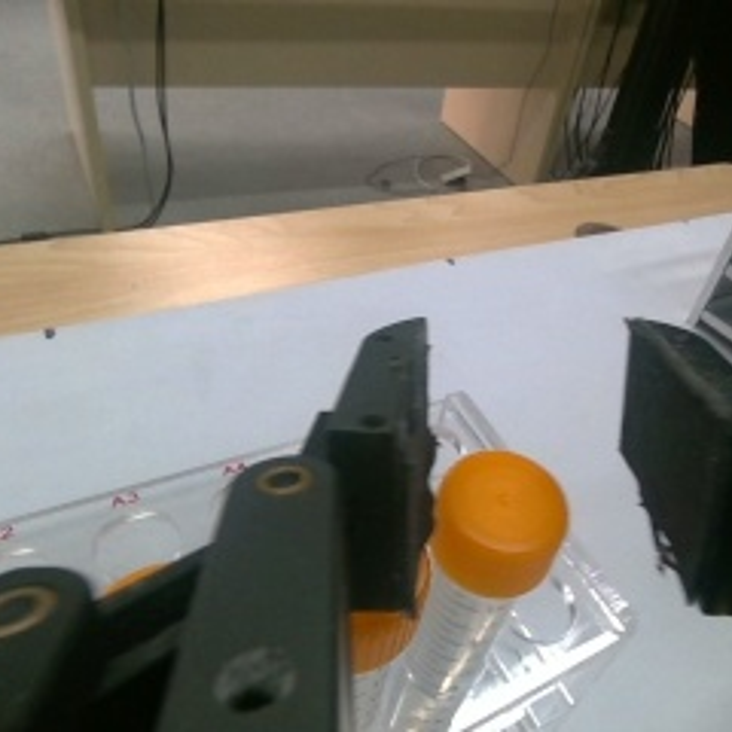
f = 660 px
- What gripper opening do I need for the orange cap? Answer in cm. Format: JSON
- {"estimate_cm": 1.9}
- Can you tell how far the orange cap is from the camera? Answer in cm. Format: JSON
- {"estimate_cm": 9.9}
